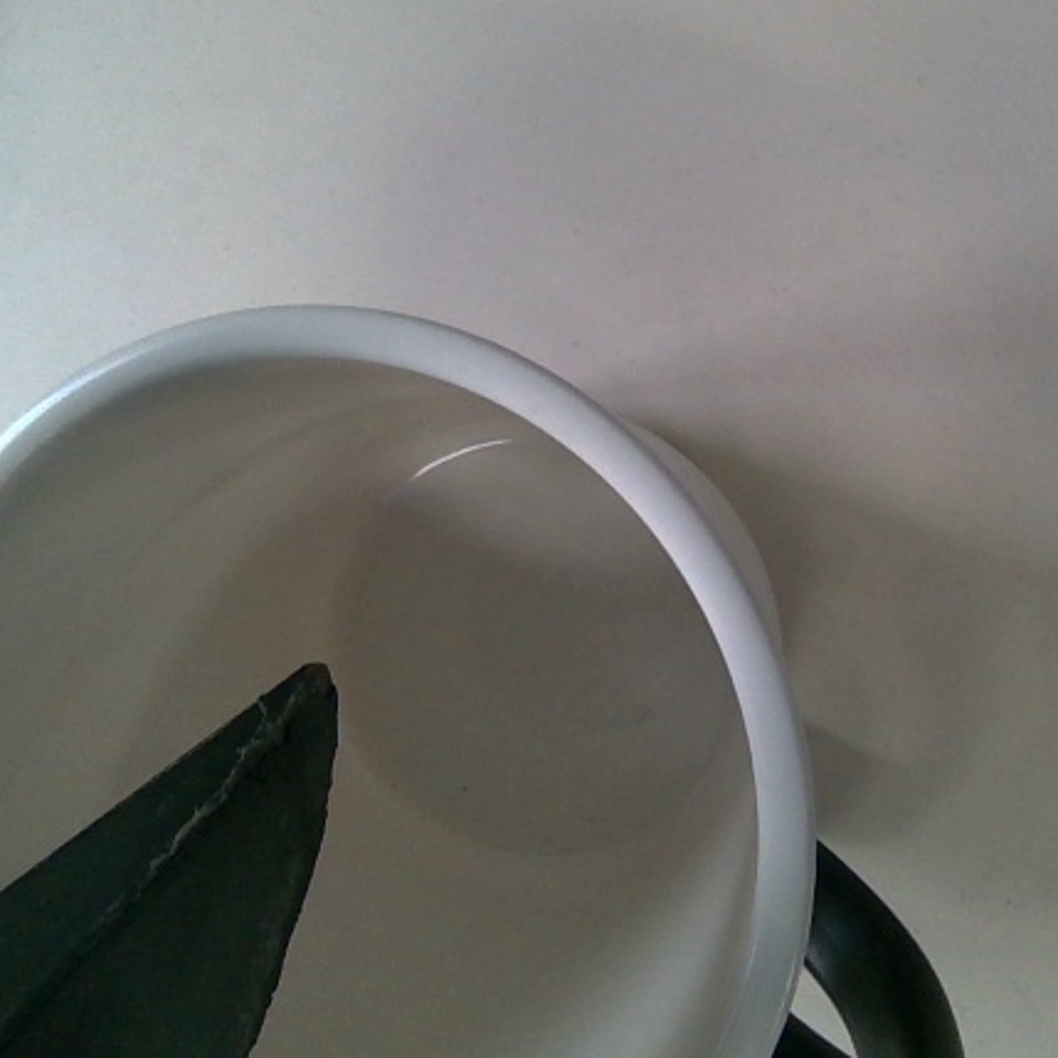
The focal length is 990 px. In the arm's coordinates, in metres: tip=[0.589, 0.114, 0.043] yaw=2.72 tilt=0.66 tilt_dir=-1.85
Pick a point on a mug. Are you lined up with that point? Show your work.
Mug: pixel (573, 861)
Spot straight below the gripper: (741, 698)
Error right in the image ≈ -0.031 m
Error up in the image ≈ -0.035 m
Image right, in the arm's axes = (cos(yaw), sin(yaw)) = (cos(2.72), sin(2.72)) = (-0.912, 0.409)
Image up, in the arm's axes = (-sin(yaw), cos(yaw)) = (-0.409, -0.912)
Move = error right × image right + error up × image up = -0.031 × (-0.912, 0.409) + (-0.035) × (-0.409, -0.912) = (0.043, 0.019) m
New position = tip + move = (0.589, 0.114) + (0.043, 0.019) = (0.632, 0.133) m
Length of the move = √(0.043² + 0.019²) = 0.047 m
Lined up (within 0.02 m)? 0.047 ≥ 0.02, so no
